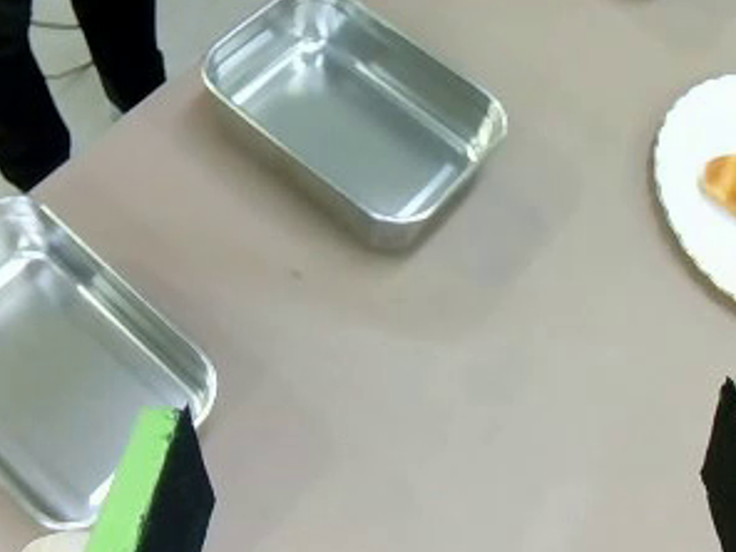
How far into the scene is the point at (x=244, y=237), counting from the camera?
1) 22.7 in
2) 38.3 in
1) 22.7 in
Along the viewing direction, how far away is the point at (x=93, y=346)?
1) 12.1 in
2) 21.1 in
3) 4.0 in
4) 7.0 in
2) 21.1 in
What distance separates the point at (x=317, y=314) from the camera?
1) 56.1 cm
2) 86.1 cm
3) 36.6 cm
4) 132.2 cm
1) 56.1 cm
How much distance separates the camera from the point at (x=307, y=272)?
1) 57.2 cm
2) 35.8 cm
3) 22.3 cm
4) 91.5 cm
1) 57.2 cm
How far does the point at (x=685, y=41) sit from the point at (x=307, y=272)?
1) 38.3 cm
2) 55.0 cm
1) 38.3 cm
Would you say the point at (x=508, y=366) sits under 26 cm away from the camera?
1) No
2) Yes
1) No
